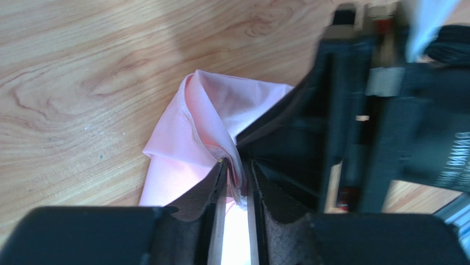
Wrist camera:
Operator: How far must the fingertips go to be at the cloth at pixel x=227, y=96?
A) 7.2 centimeters
B) 13.5 centimeters
Robot: A
